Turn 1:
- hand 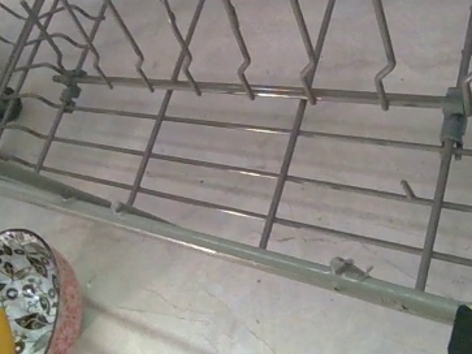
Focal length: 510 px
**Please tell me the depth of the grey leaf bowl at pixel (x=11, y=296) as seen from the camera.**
0.386 metres.

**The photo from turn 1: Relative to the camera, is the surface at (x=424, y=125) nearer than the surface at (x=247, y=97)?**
Yes.

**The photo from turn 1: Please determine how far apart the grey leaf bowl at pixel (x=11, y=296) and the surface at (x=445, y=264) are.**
0.304 metres.

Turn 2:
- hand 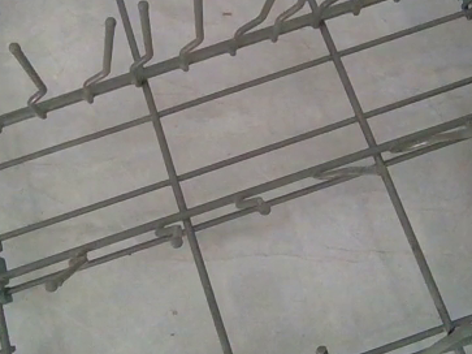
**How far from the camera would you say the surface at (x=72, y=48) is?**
0.337 metres.

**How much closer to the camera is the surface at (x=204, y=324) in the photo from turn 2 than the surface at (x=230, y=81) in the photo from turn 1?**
0.094 metres.

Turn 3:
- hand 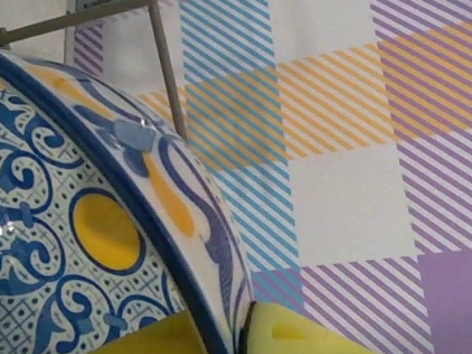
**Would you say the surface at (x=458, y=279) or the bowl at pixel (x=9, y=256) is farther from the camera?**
The surface at (x=458, y=279).

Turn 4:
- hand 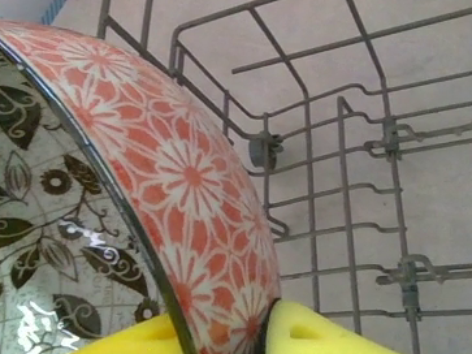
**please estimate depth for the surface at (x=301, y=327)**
0.083 metres.

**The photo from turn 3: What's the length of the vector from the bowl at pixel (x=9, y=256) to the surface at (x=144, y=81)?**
0.366 metres.

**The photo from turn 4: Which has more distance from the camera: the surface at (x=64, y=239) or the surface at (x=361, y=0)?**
The surface at (x=361, y=0).

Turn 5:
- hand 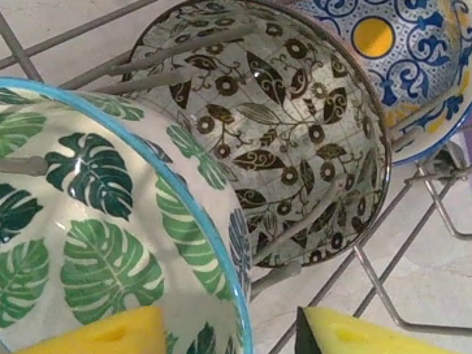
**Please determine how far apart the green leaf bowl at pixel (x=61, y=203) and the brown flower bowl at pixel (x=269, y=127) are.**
0.104 metres.

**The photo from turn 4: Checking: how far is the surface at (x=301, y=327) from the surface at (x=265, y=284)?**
0.010 metres.

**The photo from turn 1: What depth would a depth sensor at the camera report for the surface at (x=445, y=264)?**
0.279 metres.

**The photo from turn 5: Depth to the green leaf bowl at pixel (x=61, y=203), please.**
0.199 metres.

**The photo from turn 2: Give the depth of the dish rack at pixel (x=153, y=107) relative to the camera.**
0.297 metres.

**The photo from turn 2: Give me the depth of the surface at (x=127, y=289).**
0.303 metres.

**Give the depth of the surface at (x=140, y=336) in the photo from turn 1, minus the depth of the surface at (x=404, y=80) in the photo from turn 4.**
-0.096 metres.

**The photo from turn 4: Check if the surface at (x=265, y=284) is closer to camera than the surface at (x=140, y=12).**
Yes.

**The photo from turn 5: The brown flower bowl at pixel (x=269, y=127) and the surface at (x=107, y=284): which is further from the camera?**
The brown flower bowl at pixel (x=269, y=127).

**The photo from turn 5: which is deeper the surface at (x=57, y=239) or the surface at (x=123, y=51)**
The surface at (x=123, y=51).

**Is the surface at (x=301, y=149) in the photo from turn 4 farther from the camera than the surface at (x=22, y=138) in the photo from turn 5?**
Yes.

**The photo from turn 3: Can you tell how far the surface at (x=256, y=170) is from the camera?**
0.434 metres.

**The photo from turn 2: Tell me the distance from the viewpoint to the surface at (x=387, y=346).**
0.290 metres.

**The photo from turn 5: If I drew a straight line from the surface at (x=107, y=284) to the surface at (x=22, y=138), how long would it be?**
0.067 metres.

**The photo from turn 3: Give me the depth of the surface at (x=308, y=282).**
0.403 metres.

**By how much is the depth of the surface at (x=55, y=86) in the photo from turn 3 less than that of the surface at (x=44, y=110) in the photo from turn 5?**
0.087 metres.

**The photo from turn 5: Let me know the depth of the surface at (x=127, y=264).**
0.202 metres.

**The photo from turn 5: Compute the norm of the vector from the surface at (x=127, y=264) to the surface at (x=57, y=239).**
0.030 metres.

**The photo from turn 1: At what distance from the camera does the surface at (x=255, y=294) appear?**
0.323 metres.

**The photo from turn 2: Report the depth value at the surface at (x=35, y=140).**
0.324 metres.

